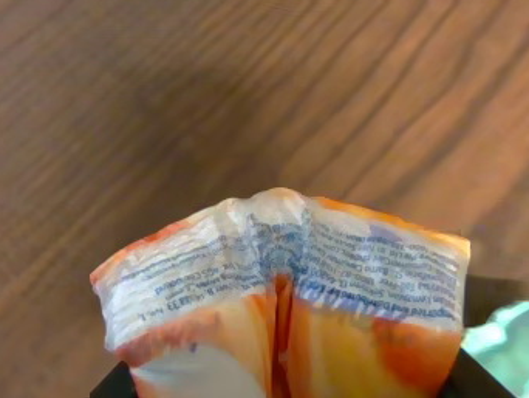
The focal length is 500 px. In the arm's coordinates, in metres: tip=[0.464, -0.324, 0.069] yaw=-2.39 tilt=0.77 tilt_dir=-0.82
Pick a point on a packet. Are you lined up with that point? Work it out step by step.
Packet: at (282, 304)
Going straight down, the gripper lands at: (282, 363)
Error right in the picture ≈ 0.000 m
Error up in the picture ≈ 0.008 m
Picture right, in the arm's axes = (cos(yaw), sin(yaw)) = (cos(-2.39), sin(-2.39)) = (-0.731, -0.683)
Picture up, in the arm's axes = (-sin(yaw), cos(yaw)) = (0.683, -0.731)
Move = error right × picture right + error up × picture up = 0.000 × (-0.731, -0.683) + 0.008 × (0.683, -0.731) = (0.005, -0.006) m
Target = tip + move = (0.464, -0.324) + (0.005, -0.006) = (0.469, -0.330) m
Distance to move = √(0.005² + (-0.006)²) = 0.008 m
Lined up (within 0.02 m)? 0.008 < 0.02, so yes
